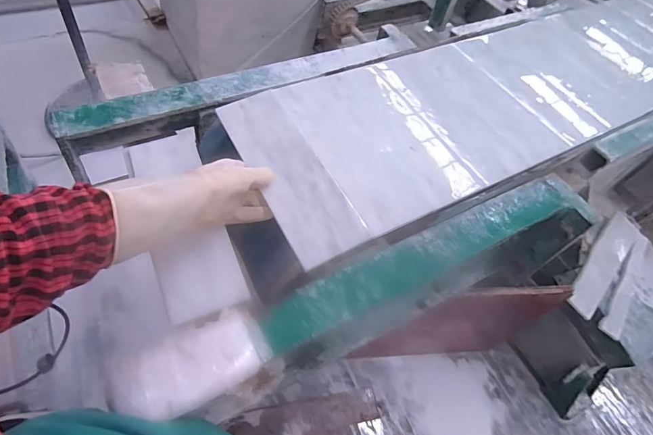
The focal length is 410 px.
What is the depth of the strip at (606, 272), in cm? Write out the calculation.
Edges: (629, 217), (576, 310)
Actual size ~ 25.4 cm
Size in pixels = sqrt((629 - 576)**2 + (310 - 217)**2) = 107 px
Distance = focal length * actual size / size in pixels = 410 * 25.4 / 107 = 97.3 cm
